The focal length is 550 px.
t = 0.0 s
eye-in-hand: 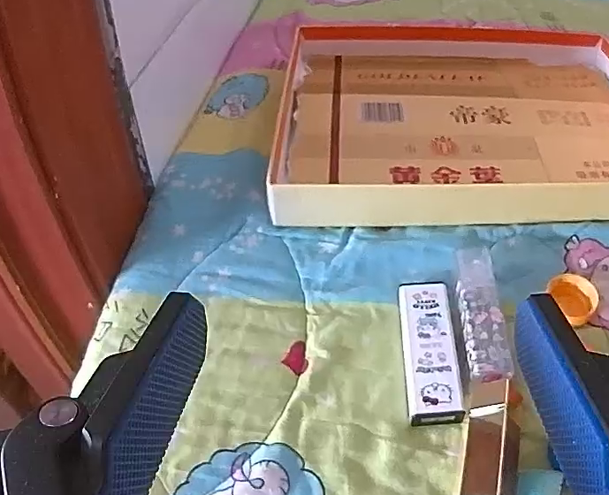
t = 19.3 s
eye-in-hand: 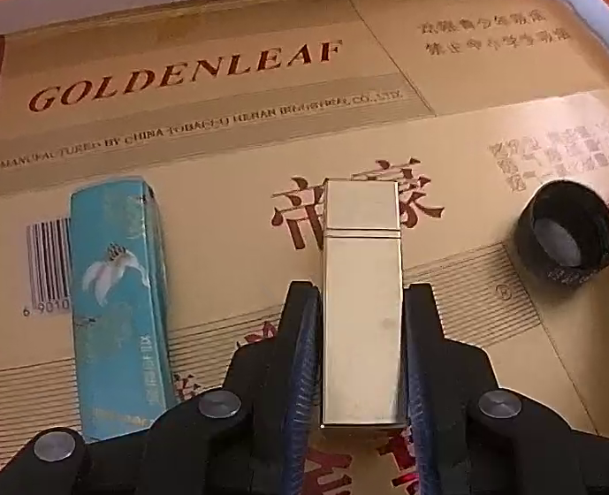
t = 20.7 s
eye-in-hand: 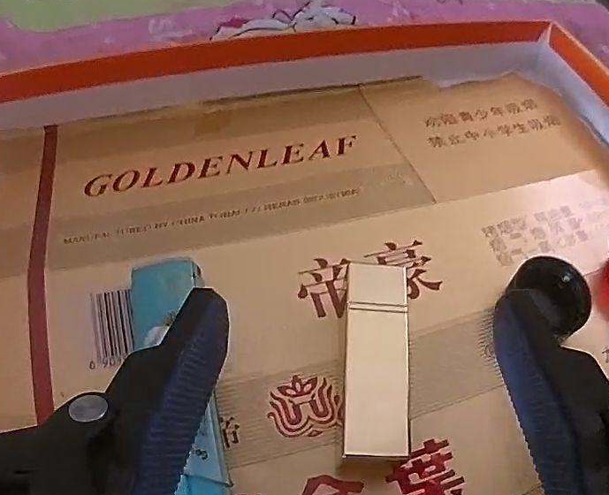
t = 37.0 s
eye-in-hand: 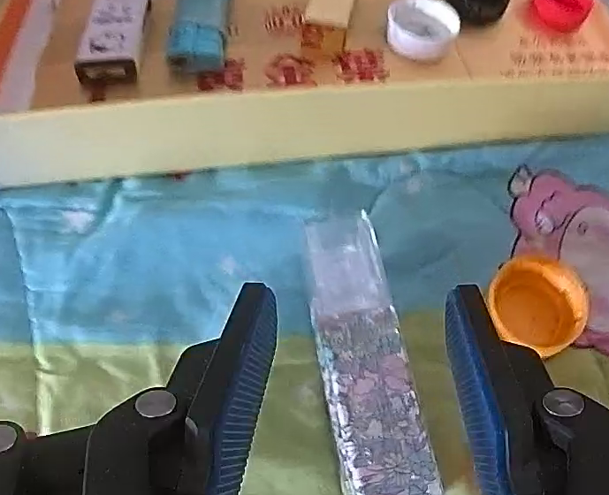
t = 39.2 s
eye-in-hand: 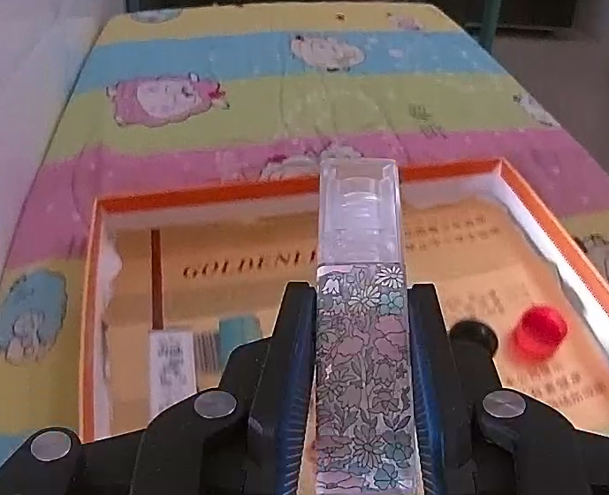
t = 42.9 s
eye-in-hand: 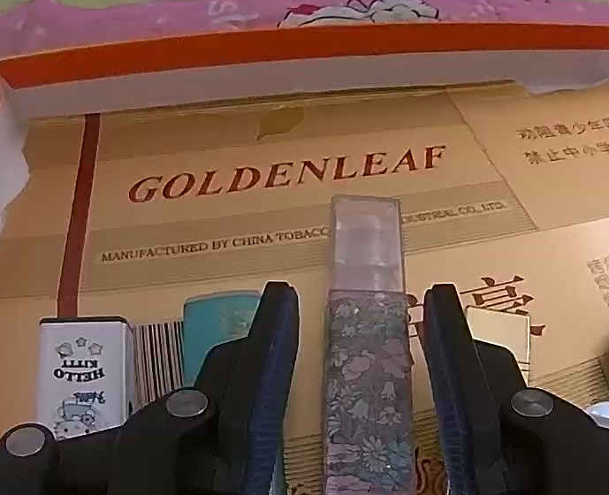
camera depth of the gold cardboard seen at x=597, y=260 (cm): 16.6
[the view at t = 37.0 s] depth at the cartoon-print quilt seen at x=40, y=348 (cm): 14.4
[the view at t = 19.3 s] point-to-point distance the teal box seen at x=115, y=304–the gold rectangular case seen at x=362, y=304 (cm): 5.6
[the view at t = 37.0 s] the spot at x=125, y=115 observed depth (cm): 15.1
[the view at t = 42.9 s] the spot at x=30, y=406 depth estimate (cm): 13.2
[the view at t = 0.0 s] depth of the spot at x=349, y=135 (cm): 39.4
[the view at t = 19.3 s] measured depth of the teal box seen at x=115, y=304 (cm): 12.1
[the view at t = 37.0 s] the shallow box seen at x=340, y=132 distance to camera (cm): 17.2
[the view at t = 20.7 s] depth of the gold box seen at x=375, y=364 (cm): 14.9
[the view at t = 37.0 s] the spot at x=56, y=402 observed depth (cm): 13.6
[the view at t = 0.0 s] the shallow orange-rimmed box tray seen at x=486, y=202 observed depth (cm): 31.4
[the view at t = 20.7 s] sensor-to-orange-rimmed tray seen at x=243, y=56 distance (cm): 23.1
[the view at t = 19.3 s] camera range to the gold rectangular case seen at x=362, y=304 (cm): 11.9
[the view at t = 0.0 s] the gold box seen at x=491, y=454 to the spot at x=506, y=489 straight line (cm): 1.8
